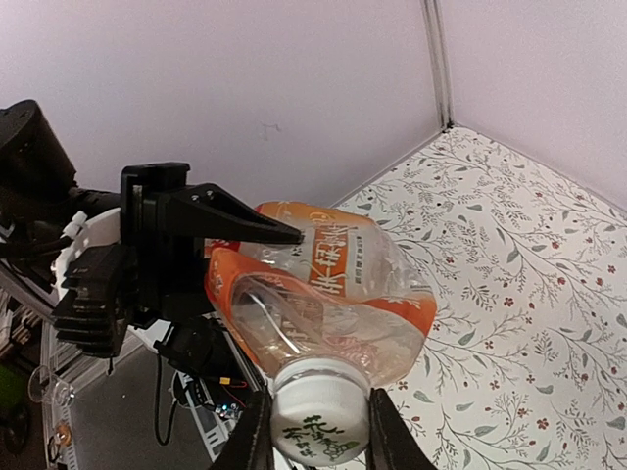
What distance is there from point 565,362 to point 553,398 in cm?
5.7

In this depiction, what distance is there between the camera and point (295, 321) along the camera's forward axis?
128 mm

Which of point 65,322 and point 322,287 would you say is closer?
point 65,322

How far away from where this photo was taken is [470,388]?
39.5 cm

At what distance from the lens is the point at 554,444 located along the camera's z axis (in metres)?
0.297

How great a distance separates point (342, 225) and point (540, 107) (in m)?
0.627

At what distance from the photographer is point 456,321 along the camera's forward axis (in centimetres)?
46.7

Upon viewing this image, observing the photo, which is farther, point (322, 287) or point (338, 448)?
point (322, 287)

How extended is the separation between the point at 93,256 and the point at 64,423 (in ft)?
2.460

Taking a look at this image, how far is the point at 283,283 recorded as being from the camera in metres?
0.137

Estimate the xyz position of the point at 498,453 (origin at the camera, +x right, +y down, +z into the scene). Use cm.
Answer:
(23.7, 28.5, 32.1)

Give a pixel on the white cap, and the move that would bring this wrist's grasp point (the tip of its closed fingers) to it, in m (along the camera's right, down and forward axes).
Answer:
[316, 419], offset (-0.001, -0.004, -0.015)

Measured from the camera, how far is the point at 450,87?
739 millimetres

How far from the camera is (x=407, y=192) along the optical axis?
2.220ft

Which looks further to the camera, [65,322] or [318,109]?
[318,109]

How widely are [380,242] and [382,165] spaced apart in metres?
0.660

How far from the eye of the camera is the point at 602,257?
0.430 m

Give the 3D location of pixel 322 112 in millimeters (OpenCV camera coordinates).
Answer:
(16, -242, 639)
